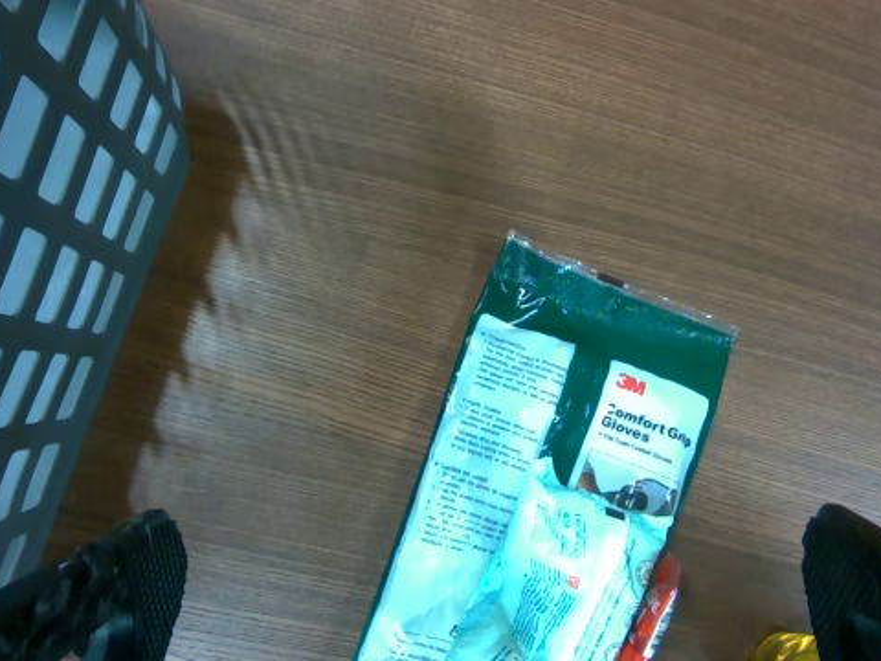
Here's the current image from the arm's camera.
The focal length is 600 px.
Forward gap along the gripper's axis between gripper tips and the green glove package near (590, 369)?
Approx. 0.193 metres

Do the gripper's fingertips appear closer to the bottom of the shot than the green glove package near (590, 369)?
Yes

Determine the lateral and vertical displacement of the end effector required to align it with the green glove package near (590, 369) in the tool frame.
Right 0.048 metres, down 0.079 metres

